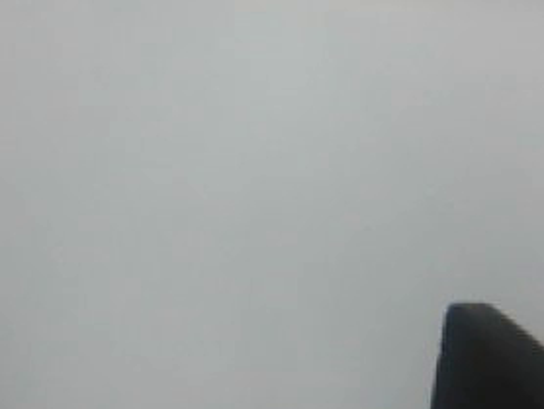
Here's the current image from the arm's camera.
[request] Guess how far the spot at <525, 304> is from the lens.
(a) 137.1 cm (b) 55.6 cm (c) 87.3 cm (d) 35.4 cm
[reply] d
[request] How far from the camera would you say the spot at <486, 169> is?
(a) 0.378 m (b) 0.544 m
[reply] a
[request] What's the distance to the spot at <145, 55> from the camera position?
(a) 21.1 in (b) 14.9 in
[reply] b
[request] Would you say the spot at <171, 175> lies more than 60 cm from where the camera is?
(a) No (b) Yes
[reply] a
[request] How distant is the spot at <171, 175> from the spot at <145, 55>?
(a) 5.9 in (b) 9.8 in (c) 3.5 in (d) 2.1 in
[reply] d
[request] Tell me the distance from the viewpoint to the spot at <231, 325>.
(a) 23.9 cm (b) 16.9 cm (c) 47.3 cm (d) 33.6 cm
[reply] d
